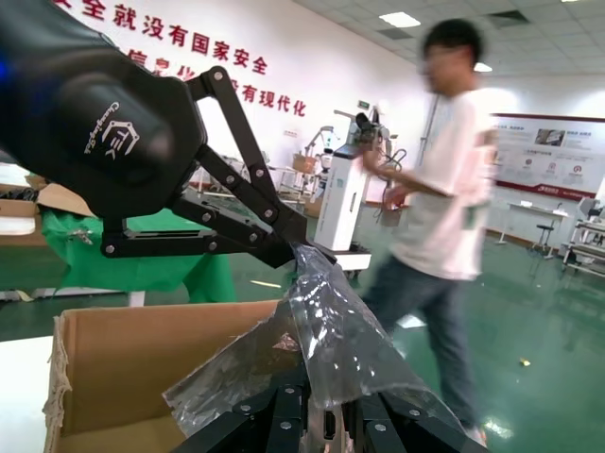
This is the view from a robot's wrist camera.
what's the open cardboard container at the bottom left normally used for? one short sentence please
it's normally used for storing or shipping things.

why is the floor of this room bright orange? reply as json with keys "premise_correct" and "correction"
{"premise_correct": false, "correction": "the floor is green, not orange"}

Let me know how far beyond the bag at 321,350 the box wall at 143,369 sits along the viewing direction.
My estimate is 0.32 m.

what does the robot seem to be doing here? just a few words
handling a clear plastic bag

